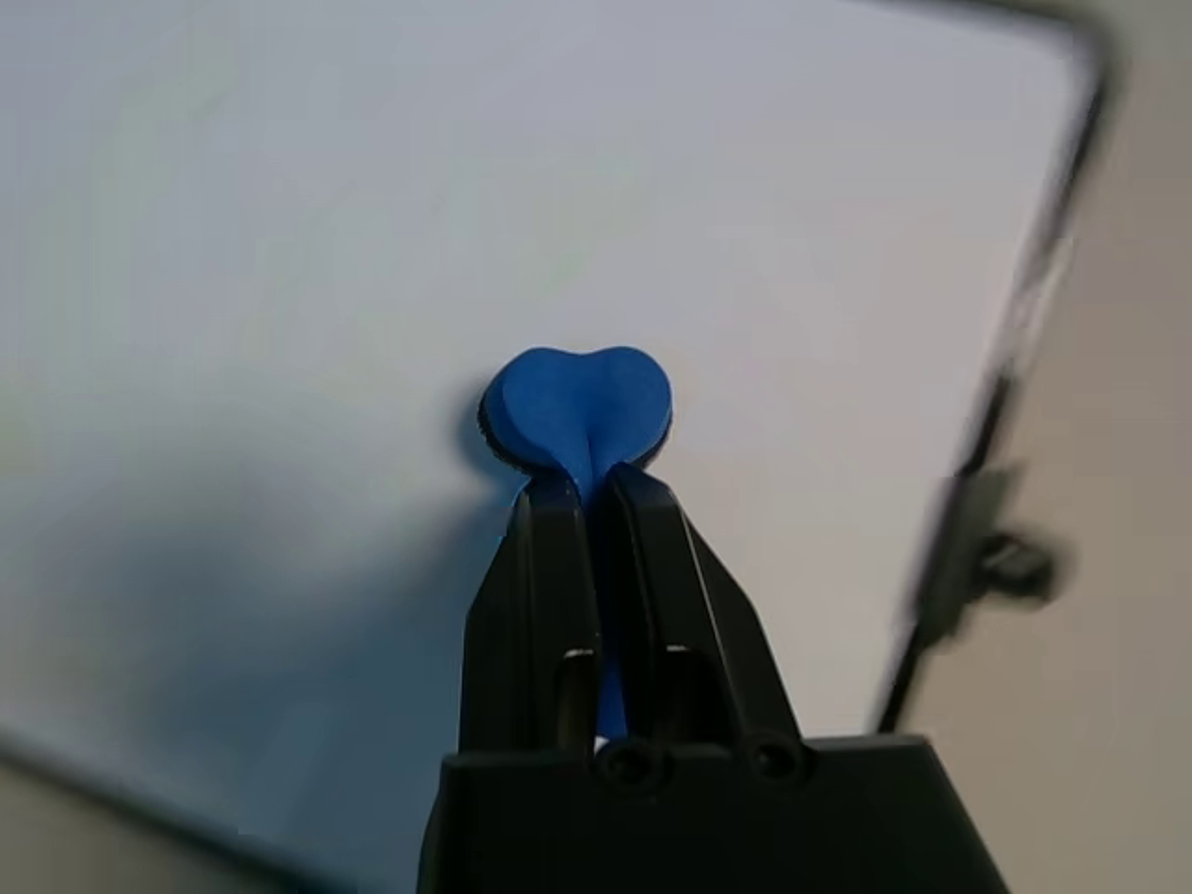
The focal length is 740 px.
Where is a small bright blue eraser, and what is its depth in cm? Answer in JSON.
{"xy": [574, 410], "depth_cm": 13.6}
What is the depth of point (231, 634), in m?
0.171
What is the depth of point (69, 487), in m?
0.177
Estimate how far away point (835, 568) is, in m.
0.175
